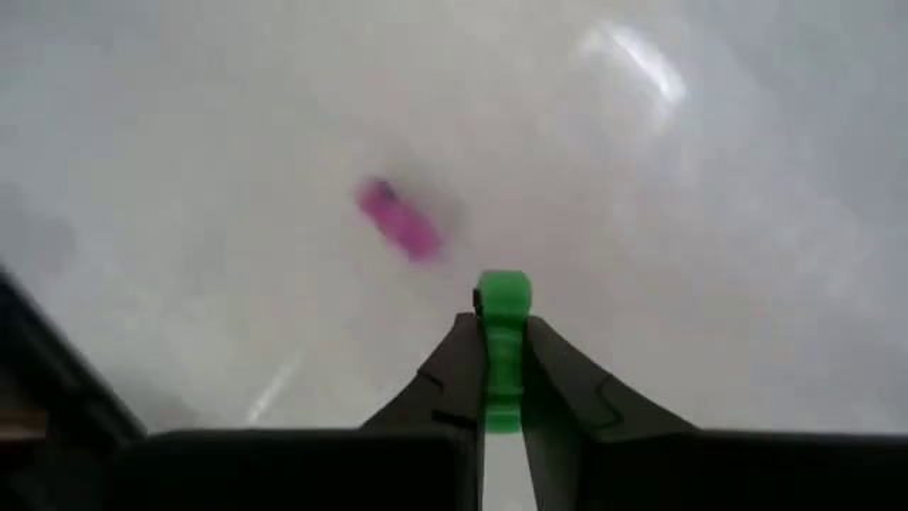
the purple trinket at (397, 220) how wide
I'd say 0.016 m.
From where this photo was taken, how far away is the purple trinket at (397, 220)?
The purple trinket at (397, 220) sits about 0.163 m away.
